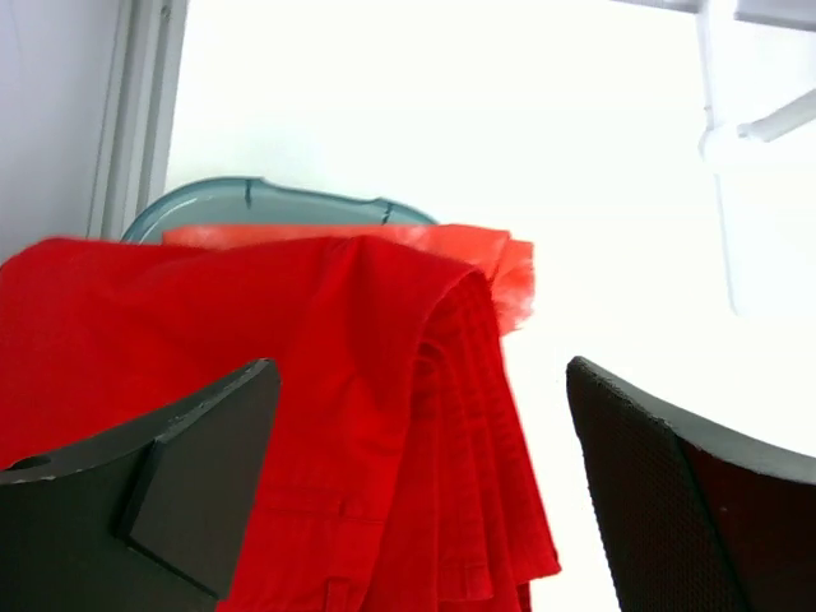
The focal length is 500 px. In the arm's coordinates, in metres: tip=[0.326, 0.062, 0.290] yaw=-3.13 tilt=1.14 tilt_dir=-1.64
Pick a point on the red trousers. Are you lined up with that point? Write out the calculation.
Red trousers: at (398, 504)
Spot straight below the gripper: (378, 408)
Offset right in the image ≈ 0.015 m
Offset up in the image ≈ -0.058 m
Image right, in the arm's axes = (cos(yaw), sin(yaw)) = (cos(-3.13), sin(-3.13)) = (-1.000, -0.012)
Image up, in the arm's axes = (-sin(yaw), cos(yaw)) = (0.012, -1.000)
Move = offset right * image right + offset up * image up = 0.015 * (-1.000, -0.012) + (-0.058) * (0.012, -1.000) = (-0.016, 0.058) m
Goal = tip + move = (0.326, 0.062) + (-0.016, 0.058) = (0.310, 0.120) m
Length of the move = sqrt((-0.016)^2 + 0.058^2) = 0.060 m
Lined up (within 0.02 m)? 0.060 >= 0.02, so no
